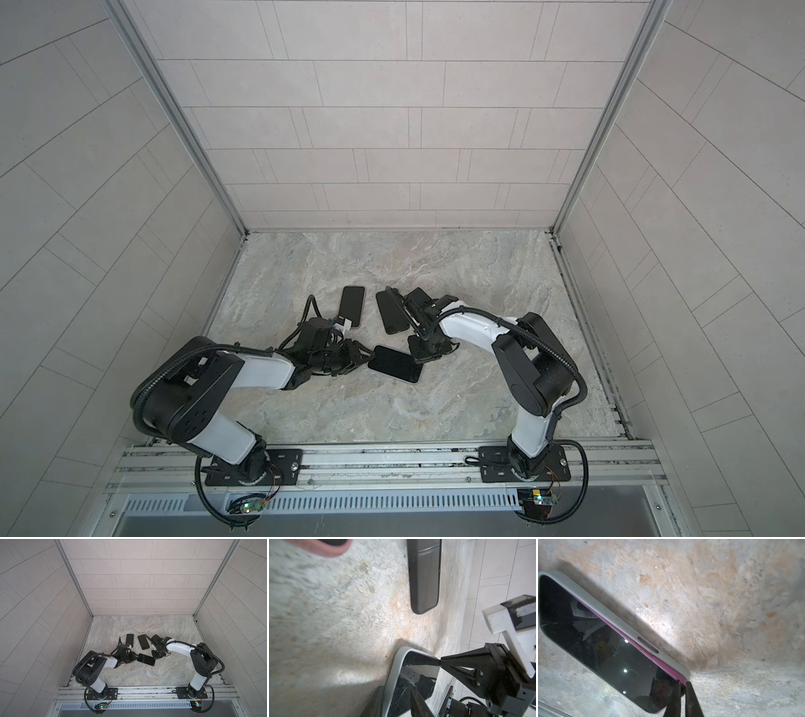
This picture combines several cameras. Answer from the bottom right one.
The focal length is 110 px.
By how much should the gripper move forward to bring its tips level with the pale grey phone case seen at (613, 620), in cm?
2.1 cm.
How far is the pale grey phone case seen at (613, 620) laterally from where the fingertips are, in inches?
Left: 2.1 in.
